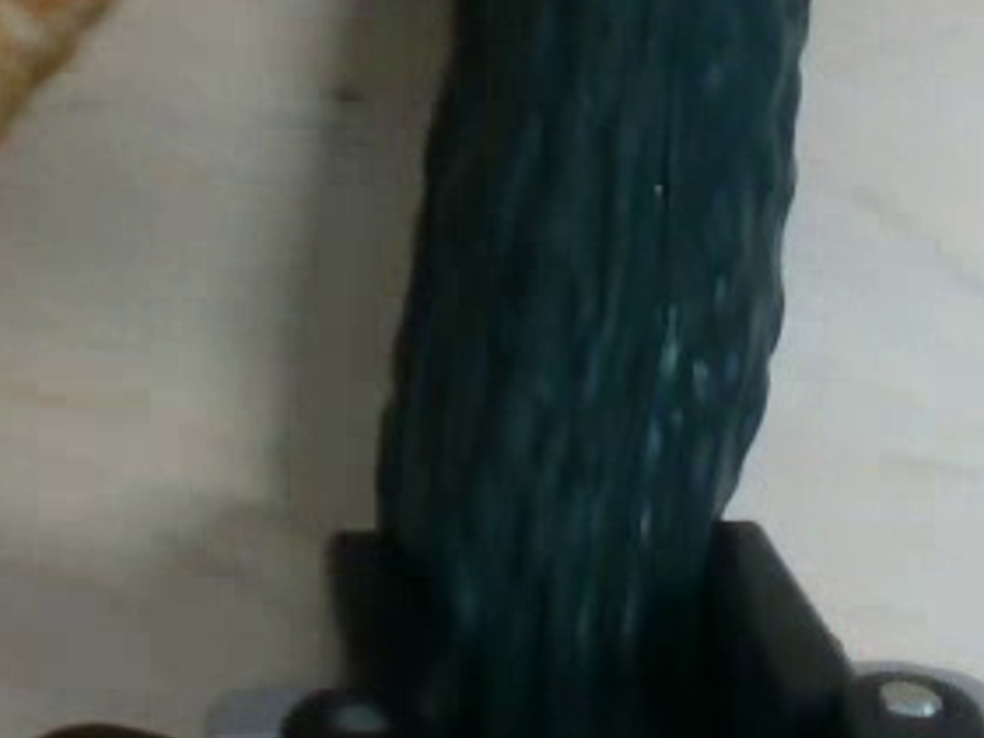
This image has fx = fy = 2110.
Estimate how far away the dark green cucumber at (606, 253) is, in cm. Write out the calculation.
Actual size ≈ 3.2 cm
Edge pixels: (417, 230), (782, 275)
Size in the image = √((782 − 417)² + (275 − 230)²) = 368 px
Depth = focal length × actual size ÷ size in the image = 2110 × 3.2 ÷ 368 = 18.3 cm
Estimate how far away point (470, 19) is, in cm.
19.0
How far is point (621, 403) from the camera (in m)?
0.183
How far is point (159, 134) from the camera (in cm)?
22.5
